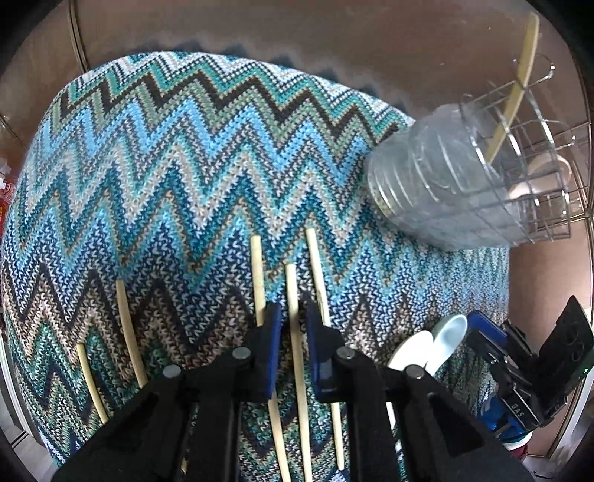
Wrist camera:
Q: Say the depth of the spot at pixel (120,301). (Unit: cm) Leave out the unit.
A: 9.3
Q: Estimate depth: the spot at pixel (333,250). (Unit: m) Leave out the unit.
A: 0.144
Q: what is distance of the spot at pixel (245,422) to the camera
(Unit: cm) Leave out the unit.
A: 10.8
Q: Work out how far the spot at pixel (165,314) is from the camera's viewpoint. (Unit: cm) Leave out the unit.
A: 10.4
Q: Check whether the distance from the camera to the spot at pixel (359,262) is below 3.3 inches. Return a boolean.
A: false
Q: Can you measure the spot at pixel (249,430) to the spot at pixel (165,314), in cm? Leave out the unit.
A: 8.9
